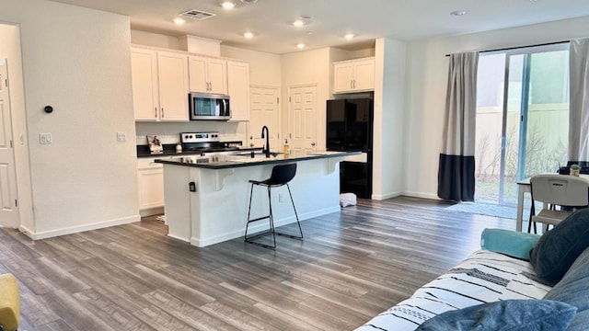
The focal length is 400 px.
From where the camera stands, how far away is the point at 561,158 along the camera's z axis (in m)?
5.50

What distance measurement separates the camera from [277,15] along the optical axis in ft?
16.5

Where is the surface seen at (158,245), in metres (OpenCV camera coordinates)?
(-1.43, 0.85, 4.16)

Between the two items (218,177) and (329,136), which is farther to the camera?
(329,136)

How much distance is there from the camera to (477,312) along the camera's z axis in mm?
1019

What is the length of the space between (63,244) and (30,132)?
126 cm

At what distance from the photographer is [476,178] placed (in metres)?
6.34

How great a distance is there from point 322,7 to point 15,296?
4.12 meters

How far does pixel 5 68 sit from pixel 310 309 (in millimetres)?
4514

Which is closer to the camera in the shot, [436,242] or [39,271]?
[39,271]

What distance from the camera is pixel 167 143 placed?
6266mm

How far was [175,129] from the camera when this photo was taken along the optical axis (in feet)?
20.9

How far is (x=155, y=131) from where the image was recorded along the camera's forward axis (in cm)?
613

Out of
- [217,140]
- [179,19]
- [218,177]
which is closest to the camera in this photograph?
[218,177]

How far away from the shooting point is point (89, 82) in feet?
15.4

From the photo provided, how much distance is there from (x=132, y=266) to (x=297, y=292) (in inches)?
62.8

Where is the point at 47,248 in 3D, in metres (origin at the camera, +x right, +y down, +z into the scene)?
(-2.55, 0.86, 4.09)

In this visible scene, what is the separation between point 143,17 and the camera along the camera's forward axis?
5.09 m

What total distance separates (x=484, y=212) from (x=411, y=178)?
5.35 feet

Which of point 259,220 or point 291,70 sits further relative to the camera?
point 291,70

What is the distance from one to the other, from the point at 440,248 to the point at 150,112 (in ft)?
13.7

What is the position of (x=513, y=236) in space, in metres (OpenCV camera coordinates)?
(1.38, 0.45, 2.48)

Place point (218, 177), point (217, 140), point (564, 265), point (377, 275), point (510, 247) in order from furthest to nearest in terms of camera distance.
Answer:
1. point (217, 140)
2. point (218, 177)
3. point (377, 275)
4. point (510, 247)
5. point (564, 265)
